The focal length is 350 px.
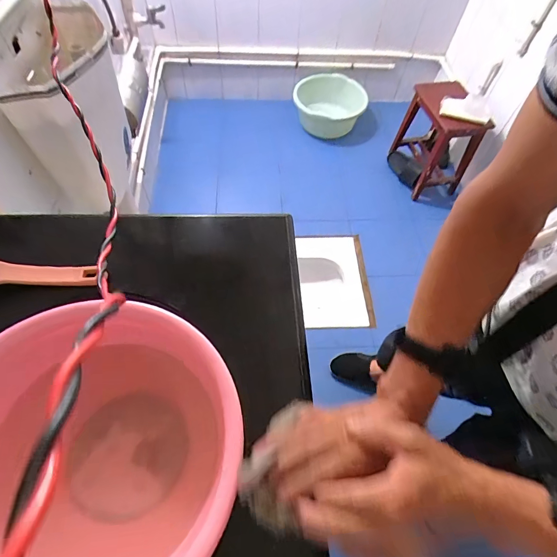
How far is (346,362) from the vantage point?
121.0cm

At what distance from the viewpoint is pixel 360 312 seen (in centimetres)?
155.8

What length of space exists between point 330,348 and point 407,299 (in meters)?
0.358

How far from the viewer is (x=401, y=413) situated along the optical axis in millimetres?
373

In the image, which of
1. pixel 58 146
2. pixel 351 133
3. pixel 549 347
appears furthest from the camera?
pixel 351 133

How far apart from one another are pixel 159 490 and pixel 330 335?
89.0 centimetres

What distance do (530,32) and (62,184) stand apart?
1563 millimetres

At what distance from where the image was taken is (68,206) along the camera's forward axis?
31.30 inches

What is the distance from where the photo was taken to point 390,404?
0.380m

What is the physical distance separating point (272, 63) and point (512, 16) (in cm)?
97.1

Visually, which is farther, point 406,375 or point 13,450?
point 13,450

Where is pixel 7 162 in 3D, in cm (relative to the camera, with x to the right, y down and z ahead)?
(-51.3, -21.9, 66.8)

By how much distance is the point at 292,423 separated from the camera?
38.1cm

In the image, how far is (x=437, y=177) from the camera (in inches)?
60.33

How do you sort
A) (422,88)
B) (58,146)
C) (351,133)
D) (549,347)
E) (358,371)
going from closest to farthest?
(549,347) → (58,146) → (358,371) → (422,88) → (351,133)

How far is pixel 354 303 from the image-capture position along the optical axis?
61.27 inches

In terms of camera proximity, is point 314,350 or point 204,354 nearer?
point 204,354

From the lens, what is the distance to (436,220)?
5.078 feet

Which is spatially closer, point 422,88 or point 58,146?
point 58,146

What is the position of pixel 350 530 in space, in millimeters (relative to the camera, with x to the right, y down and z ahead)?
(64, 224, 313)

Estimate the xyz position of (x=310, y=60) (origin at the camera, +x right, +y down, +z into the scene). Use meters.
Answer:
(0.159, -1.064, 1.724)

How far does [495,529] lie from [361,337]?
3.281 feet

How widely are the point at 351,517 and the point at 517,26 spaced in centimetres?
164.2
